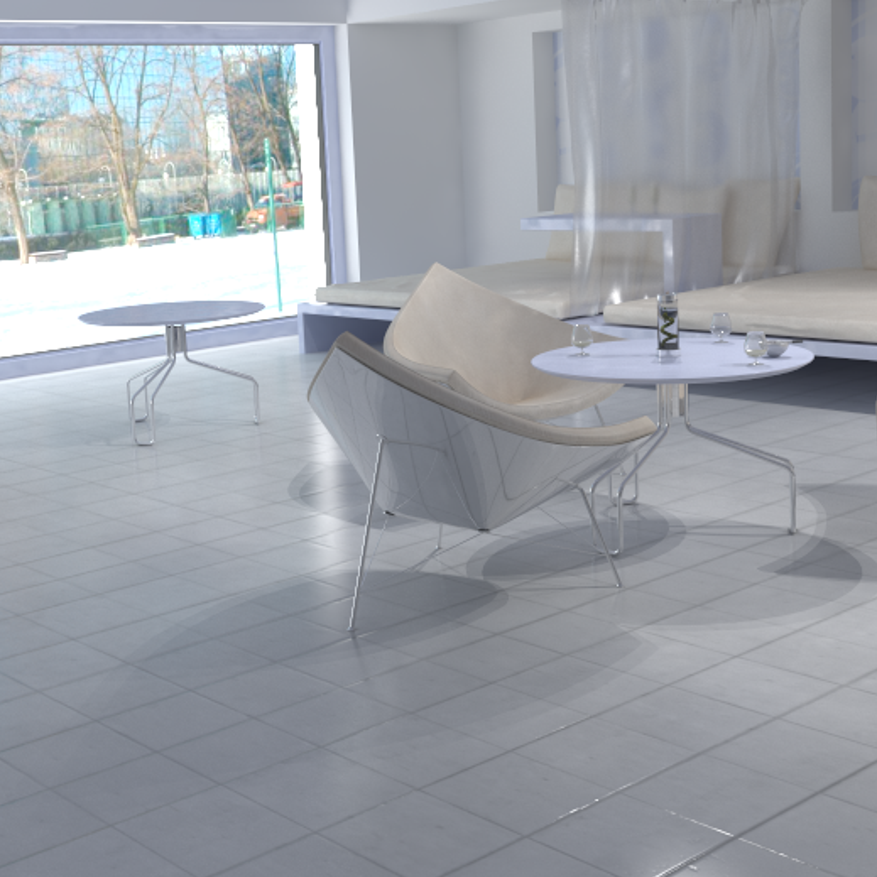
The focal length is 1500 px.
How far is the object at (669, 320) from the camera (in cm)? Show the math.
Opposite edges: (667, 291), (668, 354)
True size ≈ 18.8 cm
Size in pixels = √((668 - 667)² + (354 - 291)²) = 63 px
Distance from the camera = focal length × true size / size in pixels = 1500 × 18.8 / 63 = 447.6 cm
